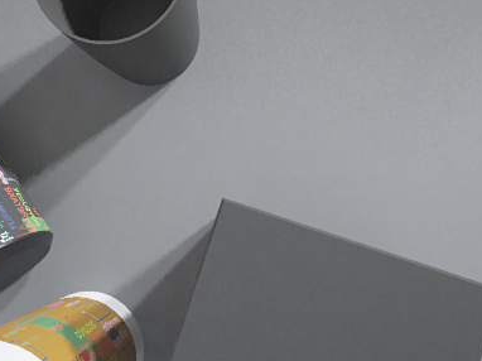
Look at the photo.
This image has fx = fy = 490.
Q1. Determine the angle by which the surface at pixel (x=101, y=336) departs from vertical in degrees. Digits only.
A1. 0

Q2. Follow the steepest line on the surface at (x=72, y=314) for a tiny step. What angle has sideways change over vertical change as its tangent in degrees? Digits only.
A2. 0

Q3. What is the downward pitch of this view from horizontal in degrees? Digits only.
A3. 86

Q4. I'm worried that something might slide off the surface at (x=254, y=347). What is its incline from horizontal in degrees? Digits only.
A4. 0

